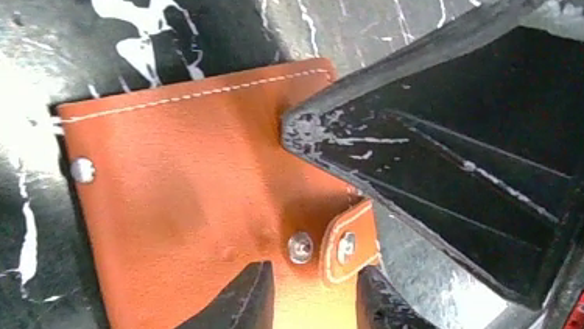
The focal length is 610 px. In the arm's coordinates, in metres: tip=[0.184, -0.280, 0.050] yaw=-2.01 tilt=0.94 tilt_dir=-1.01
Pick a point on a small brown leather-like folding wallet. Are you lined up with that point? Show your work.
Small brown leather-like folding wallet: pixel (187, 183)
Going straight down, the gripper lands at: (257, 260)
Error right in the picture ≈ -0.020 m
Error up in the picture ≈ 0.022 m
Picture right, in the arm's axes = (cos(yaw), sin(yaw)) = (cos(-2.01), sin(-2.01)) = (-0.425, -0.905)
Picture up, in the arm's axes = (-sin(yaw), cos(yaw)) = (0.905, -0.425)
Move = error right × picture right + error up × picture up = -0.020 × (-0.425, -0.905) + 0.022 × (0.905, -0.425) = (0.028, 0.009) m
Target = tip + move = (0.184, -0.280) + (0.028, 0.009) = (0.212, -0.271) m
Length of the move = √(0.028² + 0.009²) = 0.029 m
Lined up (within 0.02 m)? 0.029 ≥ 0.02, so no
